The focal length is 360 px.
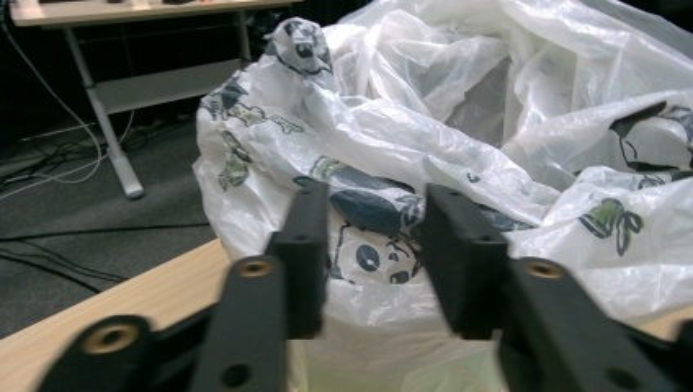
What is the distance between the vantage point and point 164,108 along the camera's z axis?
81.59 inches

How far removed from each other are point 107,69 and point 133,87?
12.2 cm

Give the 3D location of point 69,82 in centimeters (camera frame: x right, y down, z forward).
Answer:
(-122.9, -50.5, 156.1)

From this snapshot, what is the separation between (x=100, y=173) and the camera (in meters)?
1.690

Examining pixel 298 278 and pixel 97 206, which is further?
pixel 97 206

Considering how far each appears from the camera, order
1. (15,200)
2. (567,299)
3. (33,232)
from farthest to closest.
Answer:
(15,200), (33,232), (567,299)

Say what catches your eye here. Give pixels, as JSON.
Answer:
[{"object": "bag", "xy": [491, 123]}]

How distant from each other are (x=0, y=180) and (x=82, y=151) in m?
0.338

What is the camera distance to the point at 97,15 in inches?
45.86

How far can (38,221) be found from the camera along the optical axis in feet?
4.618

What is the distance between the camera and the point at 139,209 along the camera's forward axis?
148.7cm

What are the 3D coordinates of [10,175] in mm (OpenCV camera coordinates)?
(-1550, -95, 1627)

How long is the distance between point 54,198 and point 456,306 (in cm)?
194.2

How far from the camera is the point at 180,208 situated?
1.513 meters

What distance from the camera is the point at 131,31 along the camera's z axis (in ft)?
5.297

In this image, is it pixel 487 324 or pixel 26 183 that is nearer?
pixel 487 324

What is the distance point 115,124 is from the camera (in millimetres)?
1767

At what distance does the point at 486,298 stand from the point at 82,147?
2.233 metres
